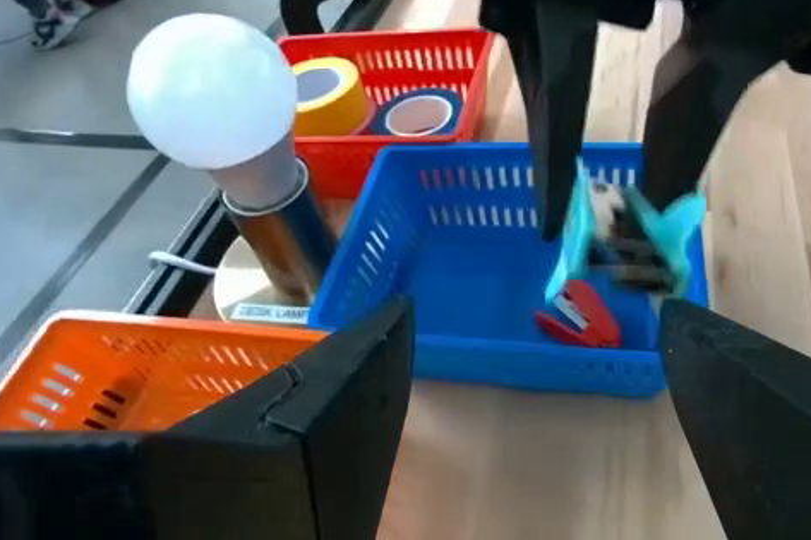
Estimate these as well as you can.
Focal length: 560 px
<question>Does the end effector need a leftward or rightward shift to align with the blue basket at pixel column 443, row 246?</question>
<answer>left</answer>
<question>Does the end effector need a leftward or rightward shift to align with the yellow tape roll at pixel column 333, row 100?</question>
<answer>left</answer>
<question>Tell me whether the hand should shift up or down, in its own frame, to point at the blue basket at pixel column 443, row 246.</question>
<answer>down</answer>
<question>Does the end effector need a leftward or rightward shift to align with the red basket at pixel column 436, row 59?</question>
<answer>left</answer>
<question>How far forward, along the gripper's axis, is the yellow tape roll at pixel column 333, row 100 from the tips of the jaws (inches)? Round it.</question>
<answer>10 in</answer>
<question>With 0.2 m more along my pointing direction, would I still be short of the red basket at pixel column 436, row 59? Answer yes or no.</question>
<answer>yes</answer>
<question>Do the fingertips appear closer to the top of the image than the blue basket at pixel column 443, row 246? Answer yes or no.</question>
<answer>no</answer>
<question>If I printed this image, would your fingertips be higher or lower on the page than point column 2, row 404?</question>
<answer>higher</answer>
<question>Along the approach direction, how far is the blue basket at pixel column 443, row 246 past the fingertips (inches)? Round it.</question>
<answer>8 in</answer>
